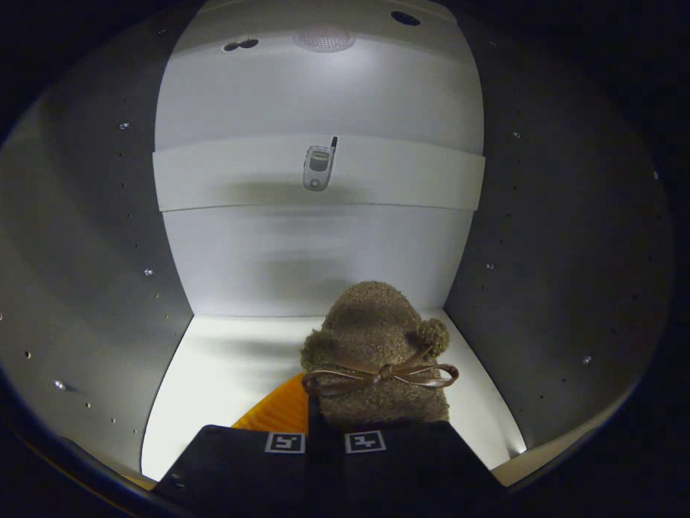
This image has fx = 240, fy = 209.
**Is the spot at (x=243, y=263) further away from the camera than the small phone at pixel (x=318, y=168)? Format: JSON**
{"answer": true}

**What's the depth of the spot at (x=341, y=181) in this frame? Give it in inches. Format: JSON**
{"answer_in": 8.1}

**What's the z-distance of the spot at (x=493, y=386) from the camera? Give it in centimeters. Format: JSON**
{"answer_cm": 18.4}

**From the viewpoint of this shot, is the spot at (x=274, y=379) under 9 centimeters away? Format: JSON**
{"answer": false}

